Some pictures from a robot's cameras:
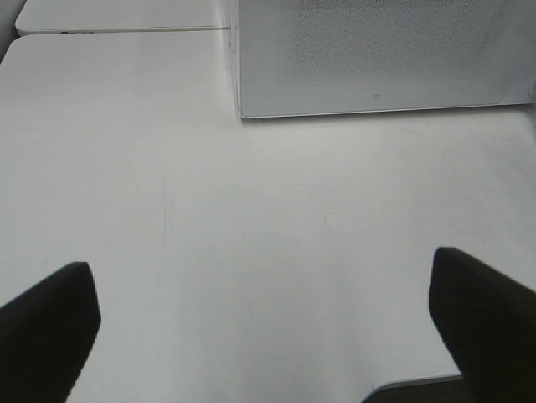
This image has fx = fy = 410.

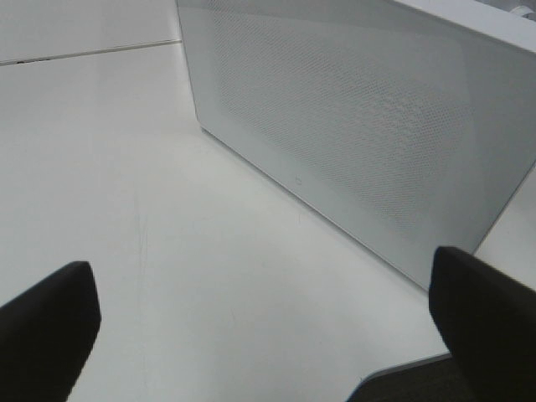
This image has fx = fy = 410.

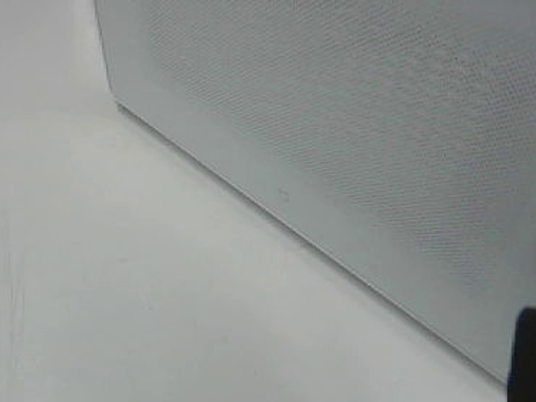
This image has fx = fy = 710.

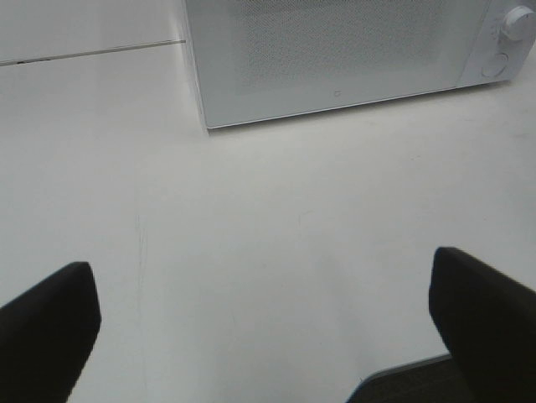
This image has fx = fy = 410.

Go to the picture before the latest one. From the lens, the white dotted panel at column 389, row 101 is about 33 centimetres away.
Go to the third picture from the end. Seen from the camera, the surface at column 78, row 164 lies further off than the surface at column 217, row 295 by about 12 centimetres.
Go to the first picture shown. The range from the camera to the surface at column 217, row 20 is 70 centimetres.
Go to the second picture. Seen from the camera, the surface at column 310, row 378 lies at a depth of 34 centimetres.
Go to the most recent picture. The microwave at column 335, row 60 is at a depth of 49 centimetres.
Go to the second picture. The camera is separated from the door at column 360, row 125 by 32 centimetres.
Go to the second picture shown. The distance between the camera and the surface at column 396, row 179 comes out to 33 centimetres.
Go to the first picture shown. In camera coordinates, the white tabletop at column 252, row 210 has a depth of 44 centimetres.
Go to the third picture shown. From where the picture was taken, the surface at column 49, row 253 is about 45 centimetres away.
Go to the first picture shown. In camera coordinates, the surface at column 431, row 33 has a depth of 45 centimetres.
